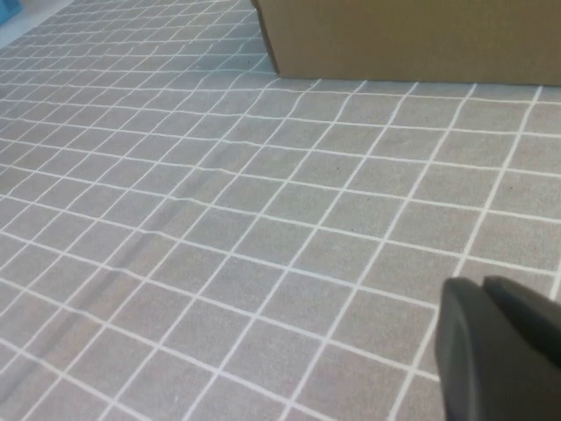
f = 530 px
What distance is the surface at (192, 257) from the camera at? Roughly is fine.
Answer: Around 0.37 m.
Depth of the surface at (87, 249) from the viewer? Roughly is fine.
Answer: It's roughly 0.41 m from the lens.
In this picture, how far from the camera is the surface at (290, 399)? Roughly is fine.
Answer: Close to 0.27 m.
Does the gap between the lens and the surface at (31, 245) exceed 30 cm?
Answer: Yes
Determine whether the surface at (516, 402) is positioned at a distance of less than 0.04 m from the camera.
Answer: No
